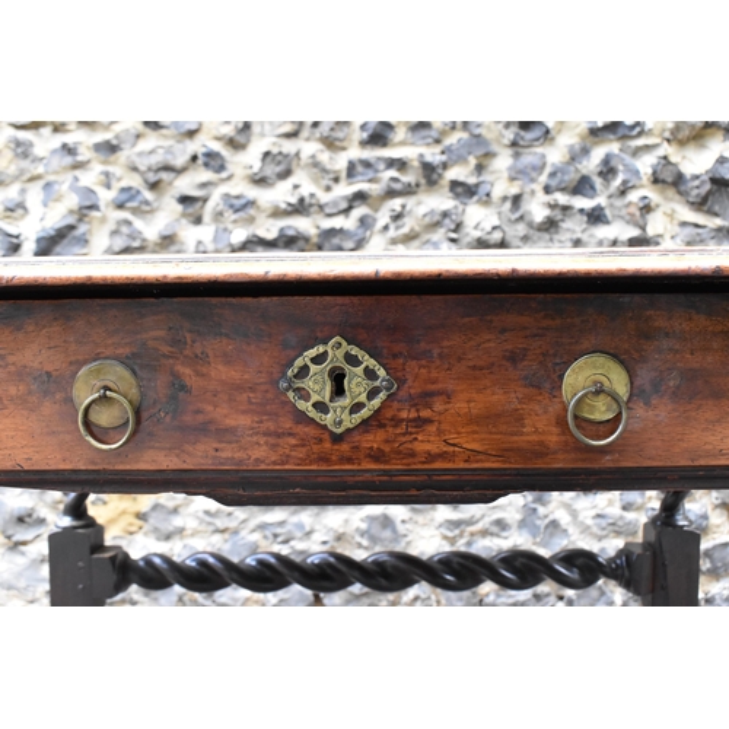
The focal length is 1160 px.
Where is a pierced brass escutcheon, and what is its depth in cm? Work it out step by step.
Location: (337, 384)
Edge pixels: (282, 379), (397, 388)
Apparent span = sqrt((397 - 282)**2 + (388 - 379)**2) = 115 px
Real span ~ 7.0 cm
Distance from the camera = focal length * real span / apparent span = 1160 * 7.0 / 115 = 70.6 cm
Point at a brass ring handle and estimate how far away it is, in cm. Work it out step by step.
Location: (598, 391)
Edge pixels: (589, 445), (605, 387)
Apparent span = sqrt((605 - 589)**2 + (445 - 387)**2) = 60 px
Real span ~ 3.6 cm
Distance from the camera = focal length * real span / apparent span = 1160 * 3.6 / 60 = 69.6 cm
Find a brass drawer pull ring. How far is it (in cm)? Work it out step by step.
Location: (118, 400)
Edge pixels: (105, 388), (107, 449)
Apparent span = sqrt((107 - 105)**2 + (449 - 388)**2) = 61 px
Real span ~ 3.7 cm
Distance from the camera = focal length * real span / apparent span = 1160 * 3.7 / 61 = 70.4 cm
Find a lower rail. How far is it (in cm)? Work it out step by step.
Location: (378, 570)
Edge pixels: (54, 566), (697, 566)
Apparent span = 697 - 54 = 643 px
Real span ~ 57.7 cm
Distance from the camera = focal length * real span / apparent span = 1160 * 57.7 / 643 = 104.1 cm
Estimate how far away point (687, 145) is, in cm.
136.5
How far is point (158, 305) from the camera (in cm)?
70.3
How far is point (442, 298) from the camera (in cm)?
69.7
